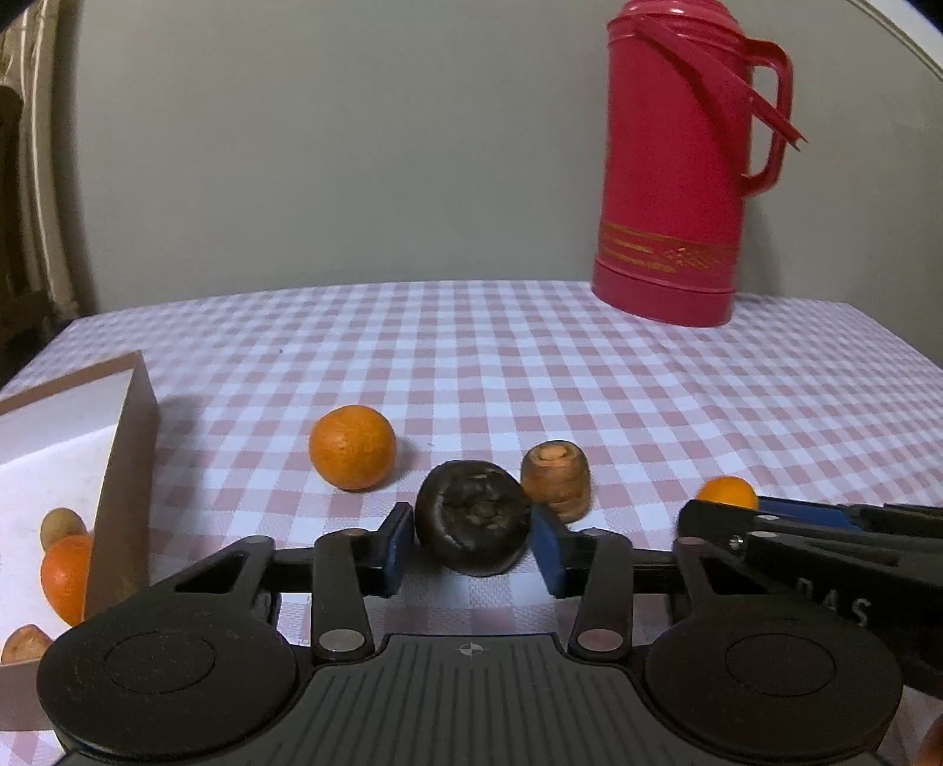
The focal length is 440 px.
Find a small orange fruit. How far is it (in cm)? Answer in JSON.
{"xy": [352, 445], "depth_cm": 17.7}
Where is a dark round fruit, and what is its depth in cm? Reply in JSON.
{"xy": [472, 511], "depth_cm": 14.2}
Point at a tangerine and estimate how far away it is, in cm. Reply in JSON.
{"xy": [728, 490], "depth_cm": 15.0}
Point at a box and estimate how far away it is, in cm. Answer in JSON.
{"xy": [96, 421], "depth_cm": 21.0}
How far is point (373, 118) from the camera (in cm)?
38.5
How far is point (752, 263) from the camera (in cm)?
47.2
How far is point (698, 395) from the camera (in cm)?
26.1
